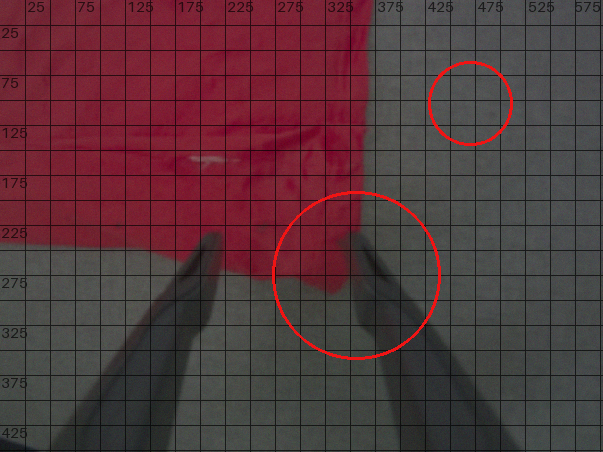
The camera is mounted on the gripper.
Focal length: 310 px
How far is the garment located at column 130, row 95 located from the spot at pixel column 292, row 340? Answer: About 0.171 m.
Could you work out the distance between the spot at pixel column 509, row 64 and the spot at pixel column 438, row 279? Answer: About 0.127 m.
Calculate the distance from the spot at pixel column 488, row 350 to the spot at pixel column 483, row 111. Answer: About 0.124 m.
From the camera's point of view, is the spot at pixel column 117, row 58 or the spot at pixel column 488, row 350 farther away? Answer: The spot at pixel column 117, row 58.
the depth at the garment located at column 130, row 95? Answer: About 0.177 m.
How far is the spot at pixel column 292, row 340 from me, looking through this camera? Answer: About 0.160 m.
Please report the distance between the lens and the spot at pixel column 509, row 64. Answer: About 0.174 m.
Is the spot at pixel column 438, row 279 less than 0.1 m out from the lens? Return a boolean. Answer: False
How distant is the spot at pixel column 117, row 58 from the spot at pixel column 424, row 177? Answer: About 0.201 m.
